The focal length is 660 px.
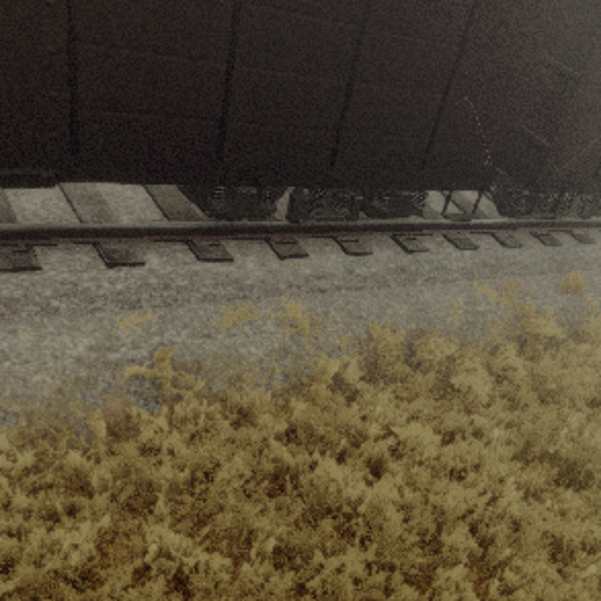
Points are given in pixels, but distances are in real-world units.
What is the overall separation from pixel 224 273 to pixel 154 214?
4.54ft

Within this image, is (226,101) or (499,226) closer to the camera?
(226,101)

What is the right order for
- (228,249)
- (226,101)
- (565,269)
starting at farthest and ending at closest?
(565,269), (228,249), (226,101)

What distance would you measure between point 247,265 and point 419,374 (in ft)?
8.13

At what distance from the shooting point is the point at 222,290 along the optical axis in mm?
8017

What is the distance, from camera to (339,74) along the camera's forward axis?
7.30m

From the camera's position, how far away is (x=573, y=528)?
605 centimetres

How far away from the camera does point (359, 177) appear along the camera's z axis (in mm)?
8145

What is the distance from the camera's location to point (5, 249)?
7493 mm

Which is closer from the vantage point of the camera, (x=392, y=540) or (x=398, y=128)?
(x=392, y=540)

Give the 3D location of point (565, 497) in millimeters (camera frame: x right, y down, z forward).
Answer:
(2876, 2119, 6548)

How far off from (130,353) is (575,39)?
699 centimetres

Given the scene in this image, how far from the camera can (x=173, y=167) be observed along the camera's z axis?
23.1 ft

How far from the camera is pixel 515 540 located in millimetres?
5824

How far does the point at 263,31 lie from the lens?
6.72 meters

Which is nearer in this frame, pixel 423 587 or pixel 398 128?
pixel 423 587

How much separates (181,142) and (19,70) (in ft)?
4.65

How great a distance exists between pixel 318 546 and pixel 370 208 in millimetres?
5468

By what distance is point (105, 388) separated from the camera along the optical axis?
6521 mm

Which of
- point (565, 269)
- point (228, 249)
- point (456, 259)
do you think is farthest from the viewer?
point (565, 269)

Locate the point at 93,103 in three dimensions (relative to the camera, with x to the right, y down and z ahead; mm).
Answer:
(-1668, -1567, 6402)

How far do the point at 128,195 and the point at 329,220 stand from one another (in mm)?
2642

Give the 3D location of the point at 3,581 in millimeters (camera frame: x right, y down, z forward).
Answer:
(-2084, 2015, 4771)
